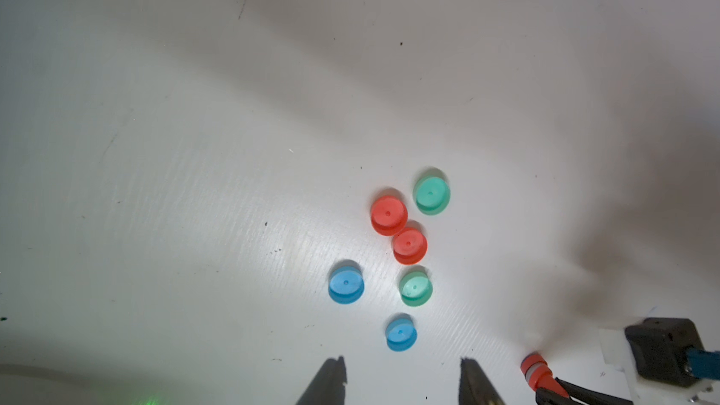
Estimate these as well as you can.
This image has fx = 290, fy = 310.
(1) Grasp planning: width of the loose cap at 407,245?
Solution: Roughly 2.7 centimeters.
